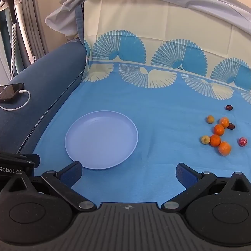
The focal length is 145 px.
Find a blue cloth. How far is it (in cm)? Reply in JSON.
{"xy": [159, 100], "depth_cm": 51.8}
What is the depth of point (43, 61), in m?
0.46
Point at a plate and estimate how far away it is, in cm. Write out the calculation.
Position in the image: (101, 139)
Edges: (64, 142), (138, 137)
Apparent size = sqrt((138 - 64)^2 + (142 - 137)^2) = 74 px
Physical size ≈ 20.1 cm
Depth = focal length * physical size / apparent size = 145 * 20.1 / 74 = 39.4 cm
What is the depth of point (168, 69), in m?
0.64
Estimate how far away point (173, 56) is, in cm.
59.0
